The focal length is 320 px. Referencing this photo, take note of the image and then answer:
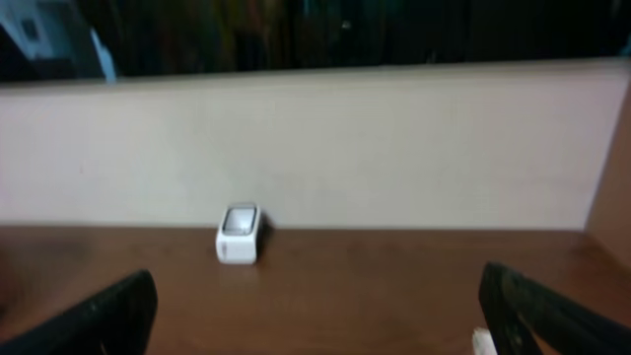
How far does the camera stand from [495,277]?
0.088 meters

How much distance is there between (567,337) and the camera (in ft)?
0.210

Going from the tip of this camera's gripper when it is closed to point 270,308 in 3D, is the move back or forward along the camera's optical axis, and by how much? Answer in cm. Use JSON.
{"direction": "forward", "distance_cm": 48.5}

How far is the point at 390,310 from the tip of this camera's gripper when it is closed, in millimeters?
526

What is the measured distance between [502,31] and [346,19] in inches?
12.39

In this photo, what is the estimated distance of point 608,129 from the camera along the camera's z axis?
24.73 inches

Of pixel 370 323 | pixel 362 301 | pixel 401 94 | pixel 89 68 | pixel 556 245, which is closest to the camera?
pixel 370 323

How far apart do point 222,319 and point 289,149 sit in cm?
36.5

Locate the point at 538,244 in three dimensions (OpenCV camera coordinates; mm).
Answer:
(502, 151, 704)

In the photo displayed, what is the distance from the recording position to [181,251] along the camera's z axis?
0.746 m

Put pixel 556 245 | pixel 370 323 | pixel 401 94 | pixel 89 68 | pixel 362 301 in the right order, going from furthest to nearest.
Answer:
pixel 89 68
pixel 556 245
pixel 401 94
pixel 362 301
pixel 370 323

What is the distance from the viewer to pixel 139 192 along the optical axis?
818 millimetres

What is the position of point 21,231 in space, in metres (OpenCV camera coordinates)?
(-0.798, 0.151, 0.867)

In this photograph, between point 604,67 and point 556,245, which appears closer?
point 604,67

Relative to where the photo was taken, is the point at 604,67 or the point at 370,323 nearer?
the point at 370,323

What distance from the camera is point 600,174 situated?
670mm

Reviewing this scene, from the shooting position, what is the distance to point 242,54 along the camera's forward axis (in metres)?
0.715

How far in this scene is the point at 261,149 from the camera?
72.5 centimetres

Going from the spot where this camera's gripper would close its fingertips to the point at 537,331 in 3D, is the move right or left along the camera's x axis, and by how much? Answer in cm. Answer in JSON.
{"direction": "right", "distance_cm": 5.2}

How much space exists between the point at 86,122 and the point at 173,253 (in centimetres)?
37.5

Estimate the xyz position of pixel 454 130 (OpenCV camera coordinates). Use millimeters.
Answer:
(293, -94, 661)

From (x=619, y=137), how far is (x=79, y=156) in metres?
1.204

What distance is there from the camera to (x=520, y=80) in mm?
608

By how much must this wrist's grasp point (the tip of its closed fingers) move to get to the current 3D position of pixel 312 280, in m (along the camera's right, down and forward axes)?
(-0.001, 0.172, 0.540)

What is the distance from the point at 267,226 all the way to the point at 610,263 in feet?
2.413

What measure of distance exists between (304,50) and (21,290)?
2.552 feet

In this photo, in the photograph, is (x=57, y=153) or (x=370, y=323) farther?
(x=57, y=153)
